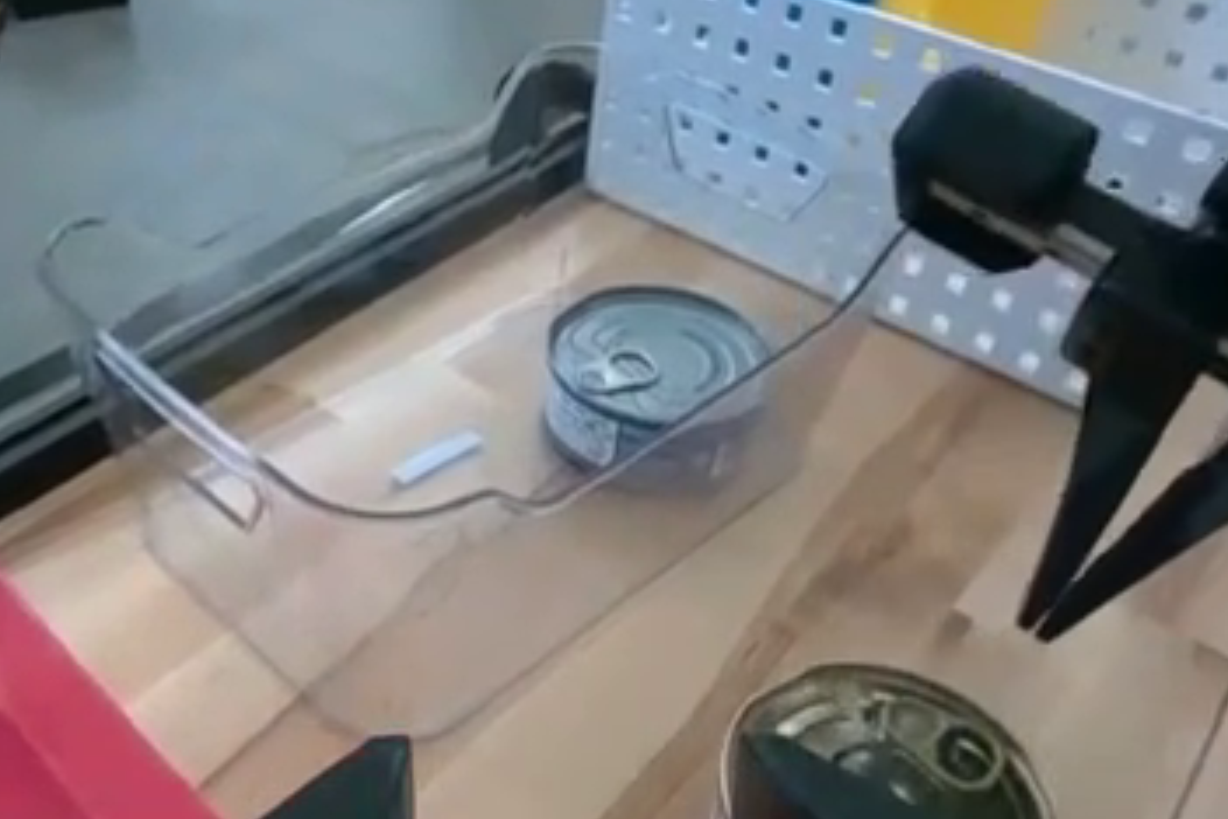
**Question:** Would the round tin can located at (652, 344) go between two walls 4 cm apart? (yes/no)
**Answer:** no

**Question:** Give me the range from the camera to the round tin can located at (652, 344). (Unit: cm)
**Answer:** Approximately 43.3 cm.

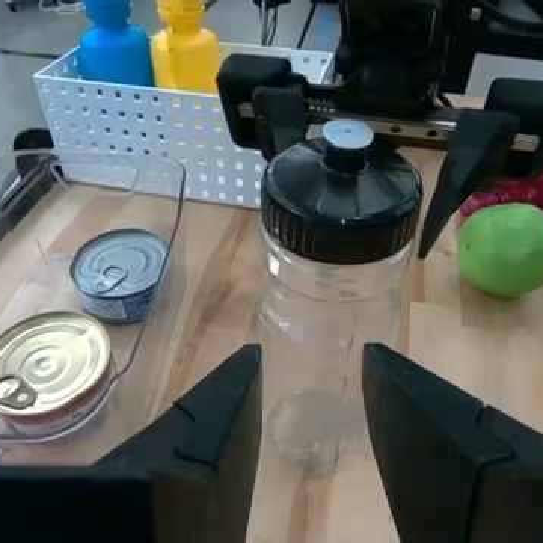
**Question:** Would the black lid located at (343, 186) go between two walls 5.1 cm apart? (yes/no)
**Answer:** no

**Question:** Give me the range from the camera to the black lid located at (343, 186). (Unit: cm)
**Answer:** Approximately 19.3 cm.

